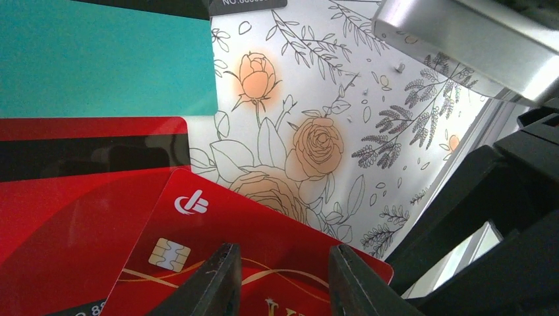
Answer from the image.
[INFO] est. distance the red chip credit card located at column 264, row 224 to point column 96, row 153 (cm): 5.7
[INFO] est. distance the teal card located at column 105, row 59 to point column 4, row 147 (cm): 3.6
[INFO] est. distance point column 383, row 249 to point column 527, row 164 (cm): 7.8
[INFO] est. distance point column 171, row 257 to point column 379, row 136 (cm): 11.0
